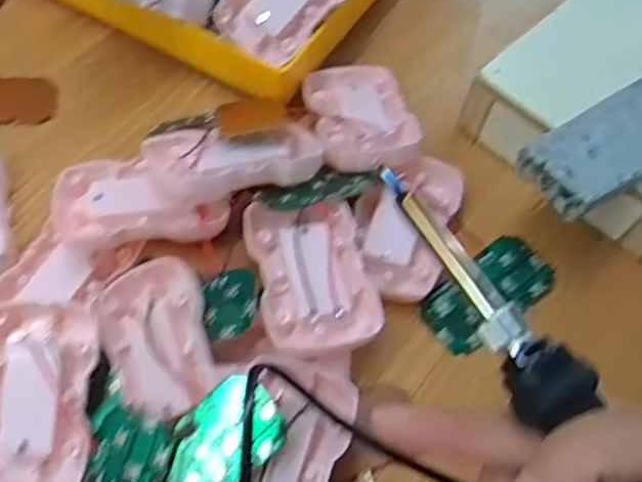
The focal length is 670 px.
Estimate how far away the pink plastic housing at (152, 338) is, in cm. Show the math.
Edge pixels: (138, 264), (182, 415)
Physical size ~ 7.4 cm
Size in the image = sqrt((182 - 138)**2 + (415 - 264)**2) = 157 px
Distance = focal length * physical size / size in the image = 670 * 7.4 / 157 = 31.6 cm
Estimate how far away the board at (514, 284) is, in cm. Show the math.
Edge pixels: (434, 336), (538, 253)
Physical size ~ 7.2 cm
Size in the image = sqrt((538 - 434)**2 + (336 - 253)**2) = 133 px
Distance = focal length * physical size / size in the image = 670 * 7.2 / 133 = 36.3 cm
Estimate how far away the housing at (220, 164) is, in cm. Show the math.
Edge pixels: (146, 169), (322, 145)
Physical size ~ 9.3 cm
Size in the image = sqrt((322 - 146)**2 + (169 - 145)**2) = 178 px
Distance = focal length * physical size / size in the image = 670 * 9.3 / 178 = 35.0 cm
